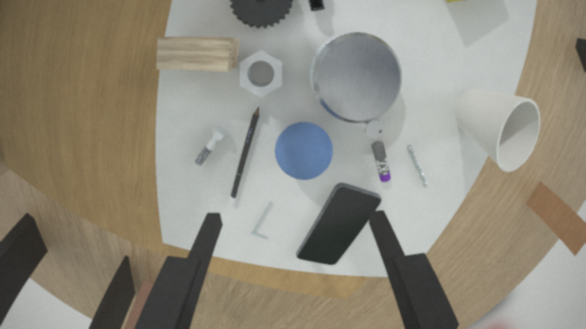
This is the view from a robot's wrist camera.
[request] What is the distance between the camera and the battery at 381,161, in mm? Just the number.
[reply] 256
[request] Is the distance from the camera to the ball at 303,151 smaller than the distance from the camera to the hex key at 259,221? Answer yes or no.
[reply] Yes
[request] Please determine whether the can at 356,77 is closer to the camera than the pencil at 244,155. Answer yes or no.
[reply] Yes
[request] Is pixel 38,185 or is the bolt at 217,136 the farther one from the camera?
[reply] pixel 38,185
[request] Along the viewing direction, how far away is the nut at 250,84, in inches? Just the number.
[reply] 8.1
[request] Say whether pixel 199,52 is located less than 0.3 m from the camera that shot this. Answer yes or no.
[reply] Yes
